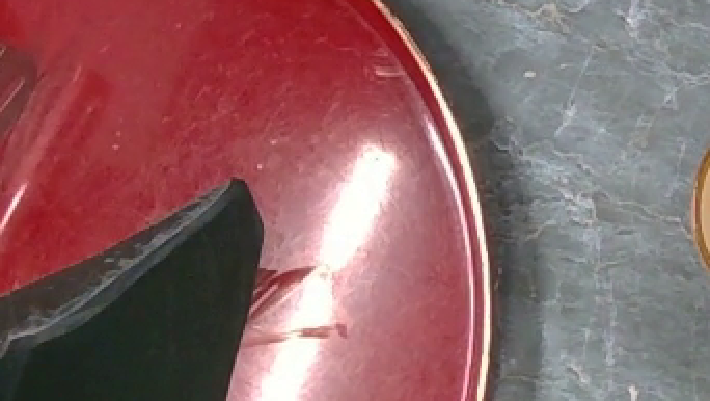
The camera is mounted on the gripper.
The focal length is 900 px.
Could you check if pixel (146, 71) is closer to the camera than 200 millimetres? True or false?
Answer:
false
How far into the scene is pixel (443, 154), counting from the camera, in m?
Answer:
0.30 metres
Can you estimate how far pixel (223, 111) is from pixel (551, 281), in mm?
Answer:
132 millimetres
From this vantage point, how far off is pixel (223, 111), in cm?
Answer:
33 centimetres
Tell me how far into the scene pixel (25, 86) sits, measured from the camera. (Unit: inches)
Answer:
14 inches
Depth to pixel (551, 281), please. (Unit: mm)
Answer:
293 millimetres
